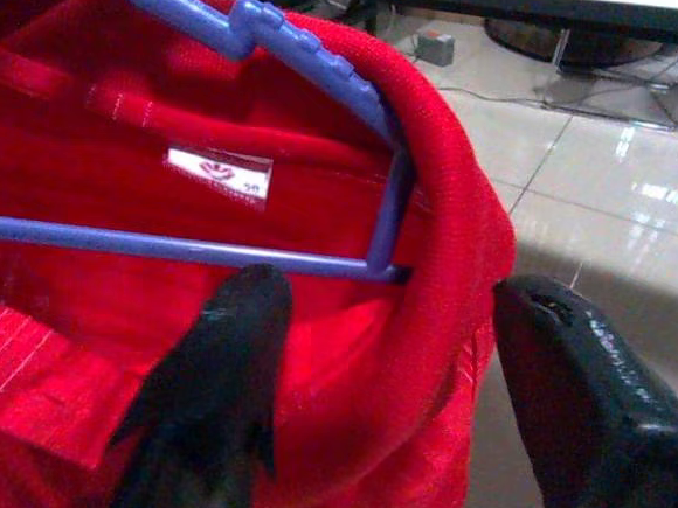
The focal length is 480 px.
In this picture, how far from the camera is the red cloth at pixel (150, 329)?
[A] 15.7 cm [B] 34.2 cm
A
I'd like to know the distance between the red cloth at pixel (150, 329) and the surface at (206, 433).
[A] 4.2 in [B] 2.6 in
A
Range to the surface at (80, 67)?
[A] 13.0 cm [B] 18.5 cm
A
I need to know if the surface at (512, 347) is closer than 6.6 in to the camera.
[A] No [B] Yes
B
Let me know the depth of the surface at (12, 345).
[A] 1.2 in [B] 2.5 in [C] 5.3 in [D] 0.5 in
C
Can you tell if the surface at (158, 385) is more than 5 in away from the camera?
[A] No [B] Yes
A
